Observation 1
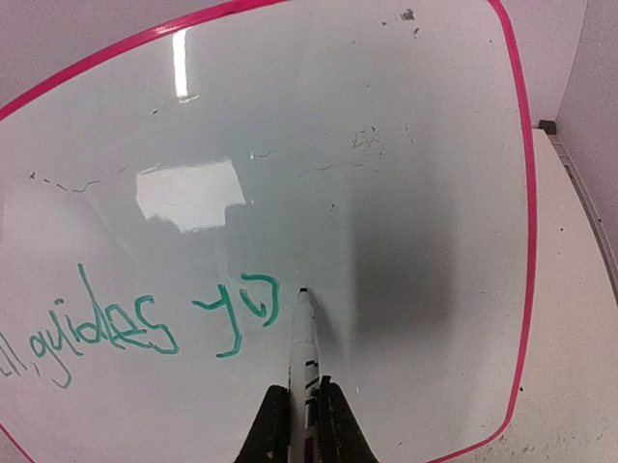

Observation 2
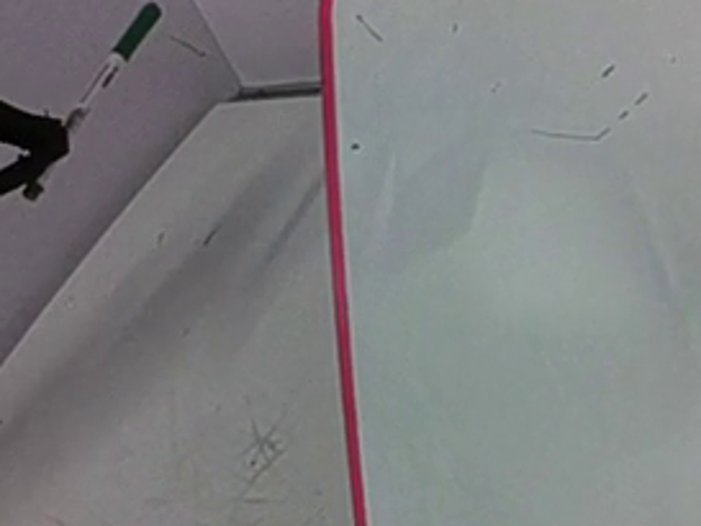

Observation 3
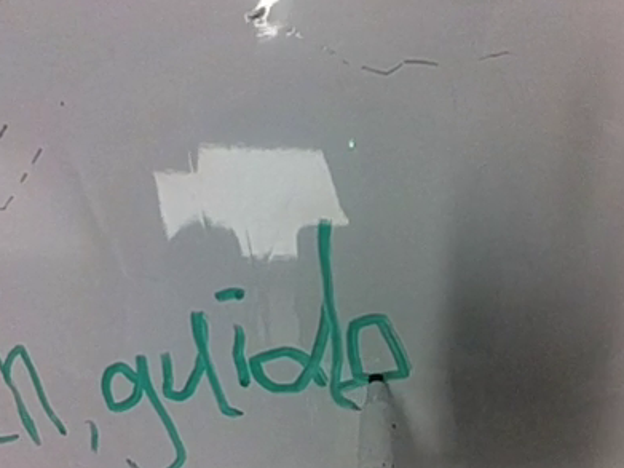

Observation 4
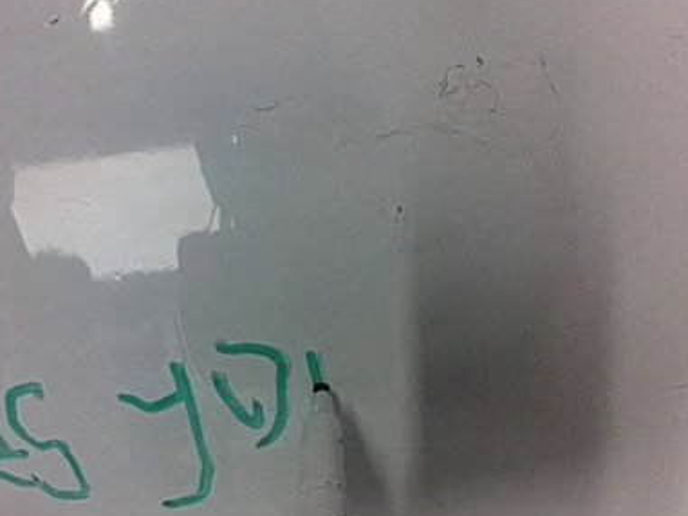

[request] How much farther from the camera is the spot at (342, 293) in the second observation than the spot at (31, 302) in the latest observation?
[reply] 209 mm
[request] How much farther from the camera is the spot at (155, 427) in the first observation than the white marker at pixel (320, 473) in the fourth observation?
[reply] 52 mm
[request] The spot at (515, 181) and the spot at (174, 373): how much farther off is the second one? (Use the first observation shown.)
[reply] 21 mm
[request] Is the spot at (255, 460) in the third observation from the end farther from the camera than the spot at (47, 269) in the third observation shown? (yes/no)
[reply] yes
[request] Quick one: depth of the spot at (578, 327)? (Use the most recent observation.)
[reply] 136 mm
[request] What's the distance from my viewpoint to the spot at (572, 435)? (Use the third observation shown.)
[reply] 129 mm
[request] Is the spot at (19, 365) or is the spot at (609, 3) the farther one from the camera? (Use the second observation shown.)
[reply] the spot at (19, 365)
